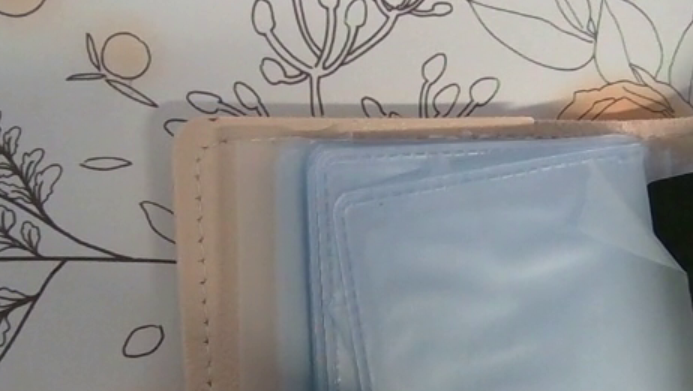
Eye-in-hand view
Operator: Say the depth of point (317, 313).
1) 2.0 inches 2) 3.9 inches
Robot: 2) 3.9 inches
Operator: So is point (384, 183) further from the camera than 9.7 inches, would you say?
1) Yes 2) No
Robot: 2) No
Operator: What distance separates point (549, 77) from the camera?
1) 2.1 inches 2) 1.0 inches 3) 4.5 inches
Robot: 3) 4.5 inches
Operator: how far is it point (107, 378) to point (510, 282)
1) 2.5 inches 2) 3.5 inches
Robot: 1) 2.5 inches
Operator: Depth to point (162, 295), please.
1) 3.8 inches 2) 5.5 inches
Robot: 1) 3.8 inches
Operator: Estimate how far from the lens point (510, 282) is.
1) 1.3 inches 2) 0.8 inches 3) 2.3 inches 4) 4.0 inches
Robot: 4) 4.0 inches
